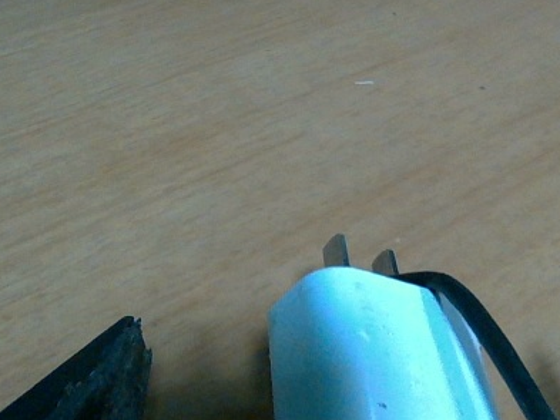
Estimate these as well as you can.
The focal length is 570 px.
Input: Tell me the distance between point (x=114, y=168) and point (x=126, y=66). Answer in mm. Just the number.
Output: 55
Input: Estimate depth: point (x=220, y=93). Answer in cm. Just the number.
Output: 19.8
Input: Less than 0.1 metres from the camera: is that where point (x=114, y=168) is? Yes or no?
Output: No
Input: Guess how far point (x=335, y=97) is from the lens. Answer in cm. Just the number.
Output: 19.7
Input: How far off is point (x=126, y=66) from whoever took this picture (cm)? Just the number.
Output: 20.9
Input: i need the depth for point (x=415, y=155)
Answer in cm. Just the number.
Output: 17.5
